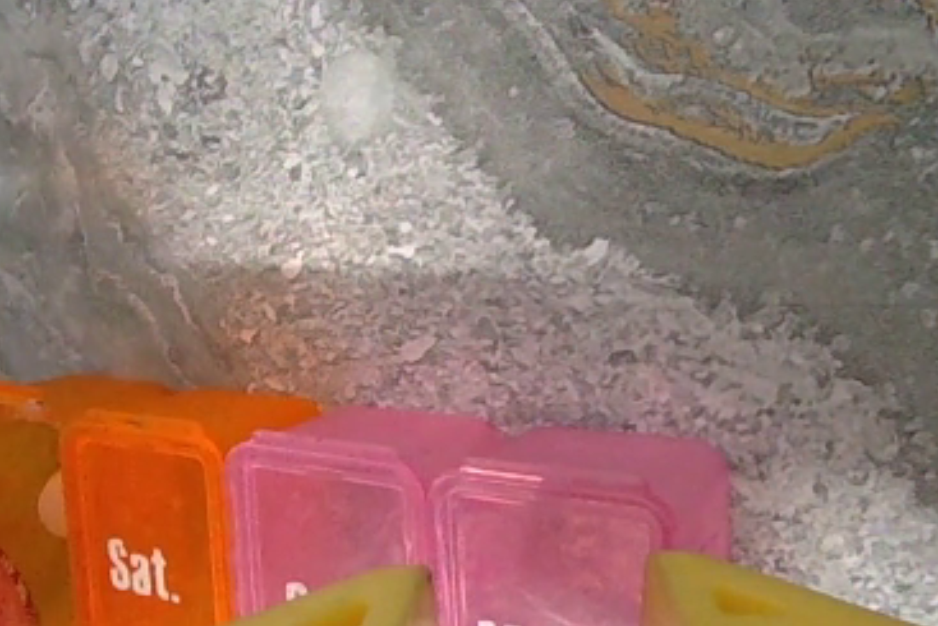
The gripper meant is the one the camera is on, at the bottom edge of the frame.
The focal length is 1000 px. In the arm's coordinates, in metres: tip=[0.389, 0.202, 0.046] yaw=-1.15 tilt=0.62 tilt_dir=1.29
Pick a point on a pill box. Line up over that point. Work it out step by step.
Pill box: at (323, 535)
Where the gripper would land: (574, 579)
Gap right in the picture: about -0.029 m
Gap up in the picture: about 0.001 m
Picture right, in the arm's axes = (cos(yaw), sin(yaw)) = (cos(-1.15), sin(-1.15)) = (0.408, -0.913)
Picture up, in the arm's axes = (-sin(yaw), cos(yaw)) = (0.913, 0.408)
Move = gap right * picture right + gap up * picture up = -0.029 * (0.408, -0.913) + 0.001 * (0.913, 0.408) = (-0.011, 0.027) m
New position = tip + move = (0.389, 0.202) + (-0.011, 0.027) = (0.378, 0.229) m
Length of the move = sqrt((-0.011)^2 + 0.027^2) = 0.029 m
Lined up before the move (within 0.02 m)? 0.029 >= 0.02, so no
